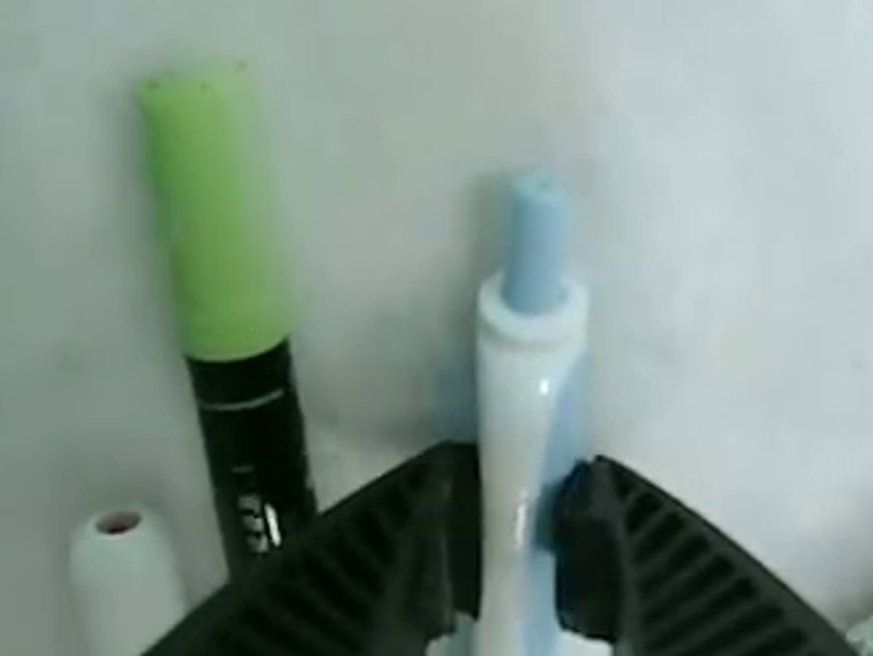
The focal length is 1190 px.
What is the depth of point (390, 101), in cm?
12.7
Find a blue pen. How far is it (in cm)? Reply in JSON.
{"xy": [530, 355], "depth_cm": 12.8}
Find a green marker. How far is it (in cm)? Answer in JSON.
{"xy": [199, 130], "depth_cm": 12.2}
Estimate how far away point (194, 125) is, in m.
0.122
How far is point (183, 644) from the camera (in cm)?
10.0
